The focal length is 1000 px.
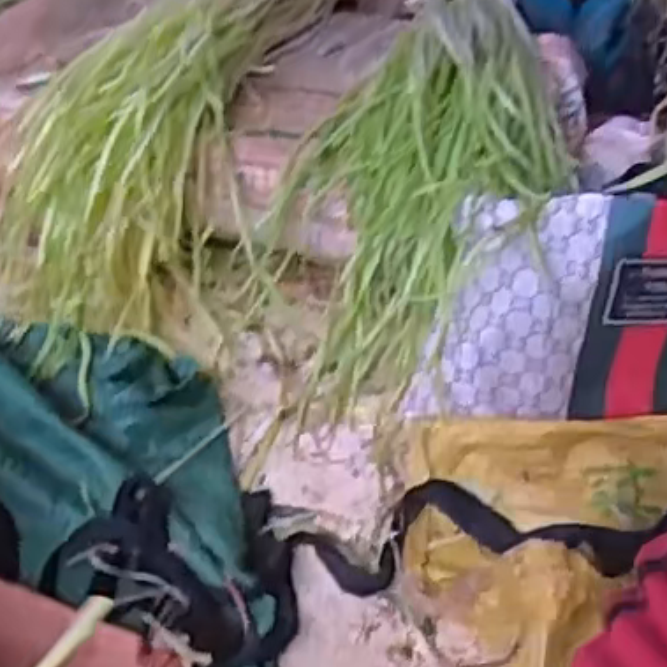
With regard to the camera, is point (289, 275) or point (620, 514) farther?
point (289, 275)

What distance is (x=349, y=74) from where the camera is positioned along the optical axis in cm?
114.4

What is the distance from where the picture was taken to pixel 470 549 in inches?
31.22

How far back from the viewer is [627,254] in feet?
2.563

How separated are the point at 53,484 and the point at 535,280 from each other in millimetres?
441

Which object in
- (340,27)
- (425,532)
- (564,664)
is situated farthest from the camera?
(340,27)

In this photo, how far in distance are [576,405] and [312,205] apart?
0.333m

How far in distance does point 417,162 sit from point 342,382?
0.222 meters

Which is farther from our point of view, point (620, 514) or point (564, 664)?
point (620, 514)

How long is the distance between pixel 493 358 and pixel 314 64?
49.2 cm

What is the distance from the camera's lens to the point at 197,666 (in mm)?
698

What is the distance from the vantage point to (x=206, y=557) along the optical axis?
77.9cm

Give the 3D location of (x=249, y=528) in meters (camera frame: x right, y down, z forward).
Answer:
(-0.069, 0.159, 0.816)

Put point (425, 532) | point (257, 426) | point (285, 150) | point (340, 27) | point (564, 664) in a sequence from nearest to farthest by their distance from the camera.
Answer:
point (564, 664)
point (425, 532)
point (257, 426)
point (285, 150)
point (340, 27)

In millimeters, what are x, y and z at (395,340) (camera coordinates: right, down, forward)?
(57, 6, 914)

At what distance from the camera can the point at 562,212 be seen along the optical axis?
0.793 meters

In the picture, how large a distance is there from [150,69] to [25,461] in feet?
1.407

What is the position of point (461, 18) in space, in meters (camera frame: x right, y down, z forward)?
(0.144, -0.353, 1.123)

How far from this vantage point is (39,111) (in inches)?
40.76

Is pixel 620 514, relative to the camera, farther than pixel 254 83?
No

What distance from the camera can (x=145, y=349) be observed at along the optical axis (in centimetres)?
93.8

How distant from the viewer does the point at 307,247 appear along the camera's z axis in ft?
3.410

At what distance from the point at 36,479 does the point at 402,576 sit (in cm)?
32.5
